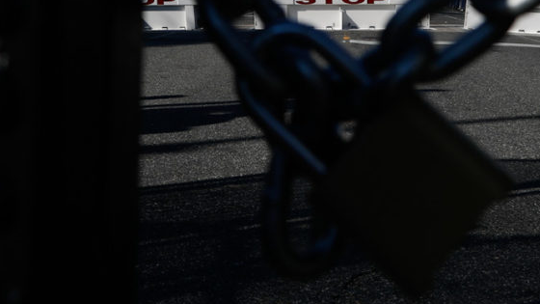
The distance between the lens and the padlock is 33.5 centimetres.
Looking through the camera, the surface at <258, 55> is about 33.7 centimetres away.
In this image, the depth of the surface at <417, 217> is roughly 33.5 centimetres.
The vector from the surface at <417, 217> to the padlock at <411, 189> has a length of 1.0 centimetres.
